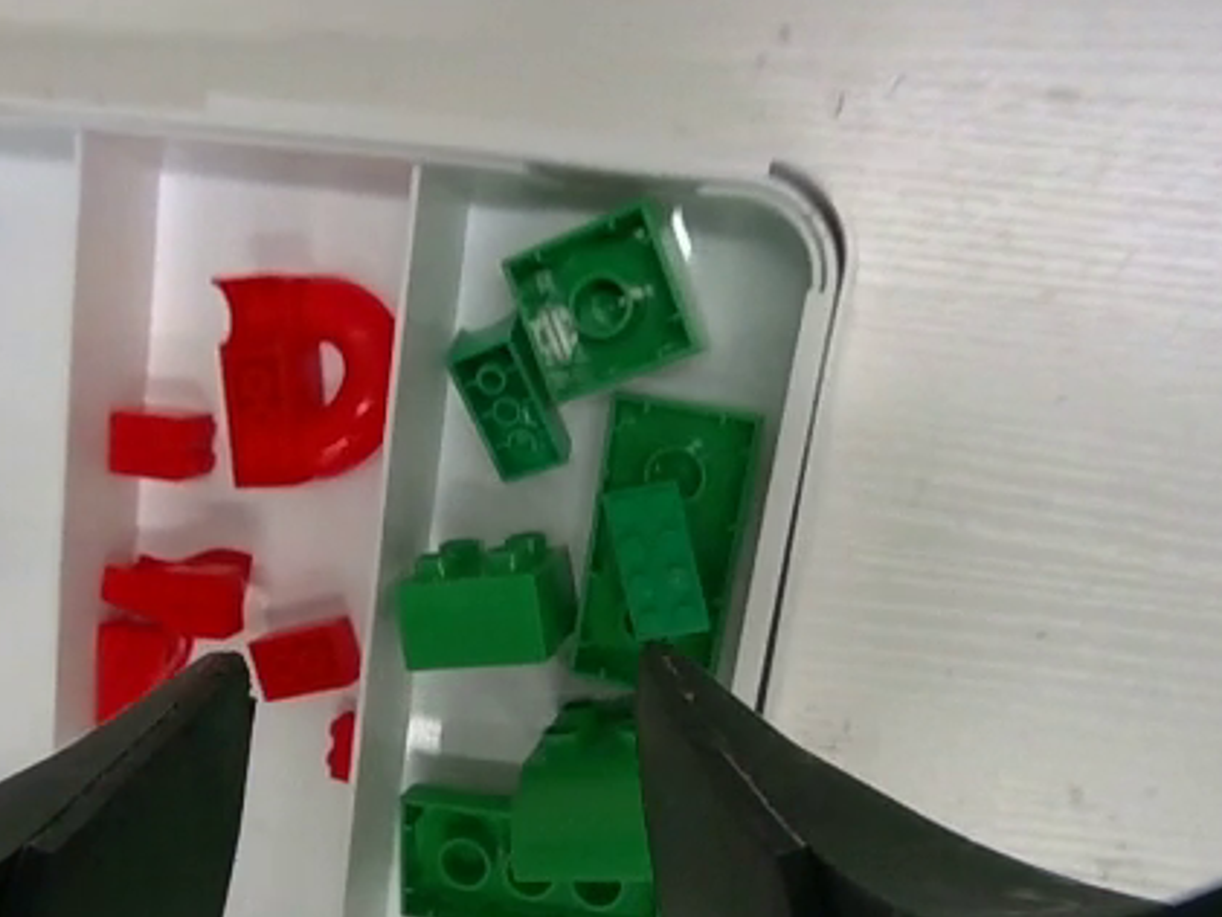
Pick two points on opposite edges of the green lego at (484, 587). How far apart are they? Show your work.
Actual size ≈ 2.6 cm
Edges: (481, 544), (491, 665)
Size in the image = √((491 - 481)² + (665 - 544)²) = 121 px
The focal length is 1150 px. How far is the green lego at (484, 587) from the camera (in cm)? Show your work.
Distance = focal length × actual size / size in the image = 1150 × 2.6 / 121 = 24.7 cm
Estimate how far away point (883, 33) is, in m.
0.236
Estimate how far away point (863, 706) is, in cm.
25.8
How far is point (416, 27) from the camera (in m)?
0.263
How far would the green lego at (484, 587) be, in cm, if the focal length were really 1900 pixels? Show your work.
Distance = focal length × actual size / size in the image = 1900 × 2.6 / 121 = 40.8 cm
